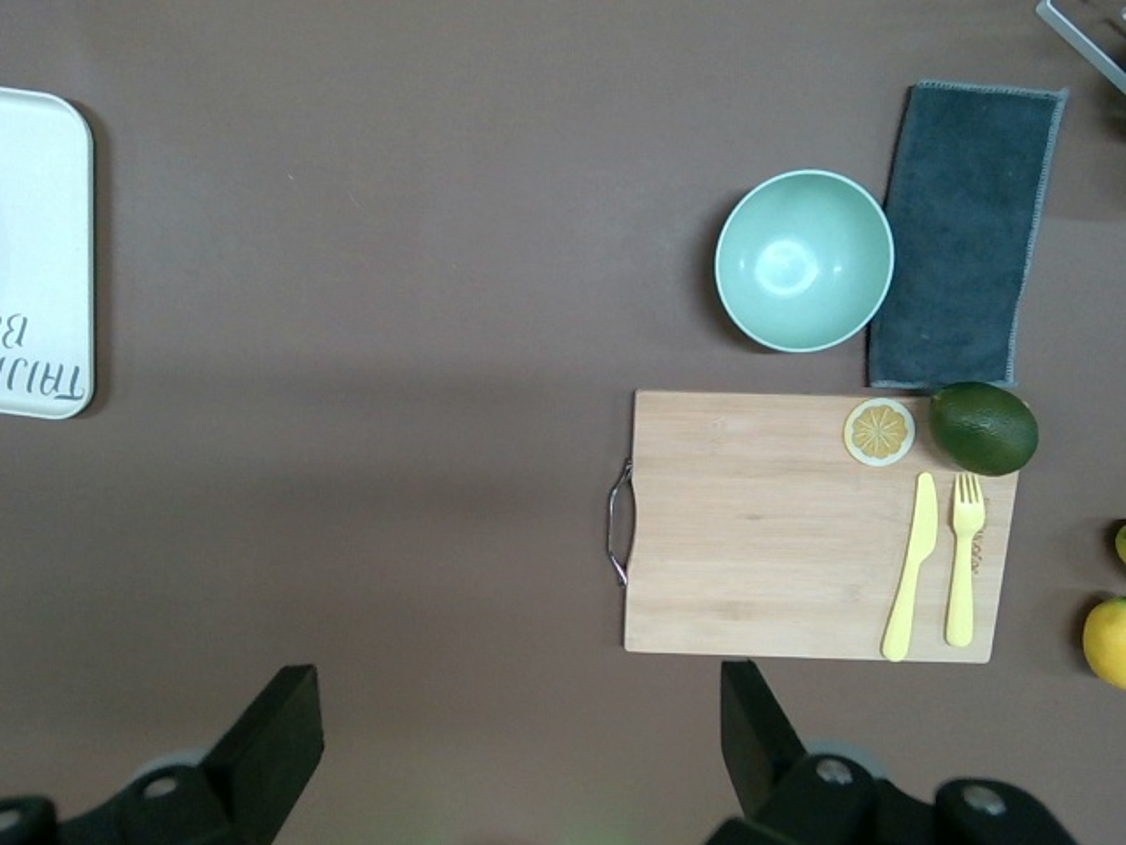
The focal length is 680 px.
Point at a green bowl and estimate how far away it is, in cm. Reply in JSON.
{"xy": [806, 250], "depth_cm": 54.9}
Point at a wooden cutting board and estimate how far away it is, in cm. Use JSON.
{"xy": [767, 550], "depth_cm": 59.2}
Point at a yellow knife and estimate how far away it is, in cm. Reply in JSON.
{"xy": [924, 523], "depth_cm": 58.4}
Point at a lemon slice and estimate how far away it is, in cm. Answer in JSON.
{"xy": [877, 426], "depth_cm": 56.8}
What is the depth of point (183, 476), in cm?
60.2
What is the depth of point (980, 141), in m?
0.536
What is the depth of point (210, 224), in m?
0.564
